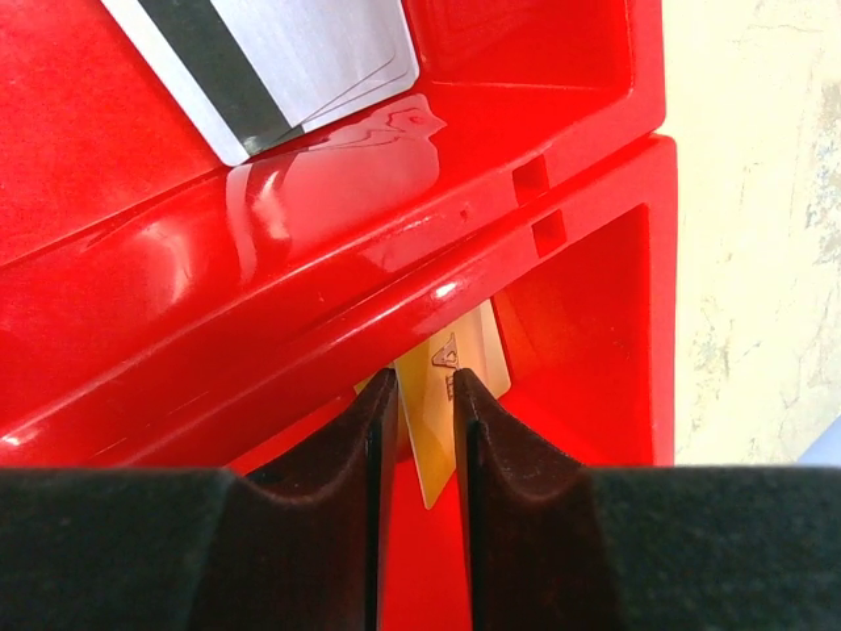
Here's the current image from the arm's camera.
Which of these is nearer to the robot's fingertips: the silver VIP card located at (260, 71) or the yellow card located at (468, 342)?
A: the yellow card B: the silver VIP card
A
